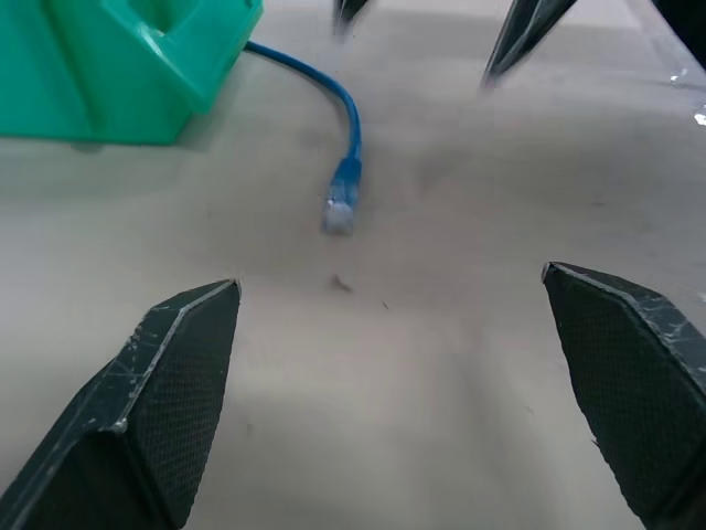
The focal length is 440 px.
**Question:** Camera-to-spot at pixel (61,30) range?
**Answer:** 156 millimeters

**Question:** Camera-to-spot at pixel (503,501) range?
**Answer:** 96 millimeters

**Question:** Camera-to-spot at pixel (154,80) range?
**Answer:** 170 millimeters

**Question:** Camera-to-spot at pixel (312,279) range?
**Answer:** 144 millimeters

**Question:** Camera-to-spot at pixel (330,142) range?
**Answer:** 197 millimeters

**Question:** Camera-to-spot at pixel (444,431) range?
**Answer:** 110 millimeters

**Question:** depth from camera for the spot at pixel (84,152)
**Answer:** 195 millimeters

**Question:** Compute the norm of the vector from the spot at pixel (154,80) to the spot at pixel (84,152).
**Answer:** 55 millimeters

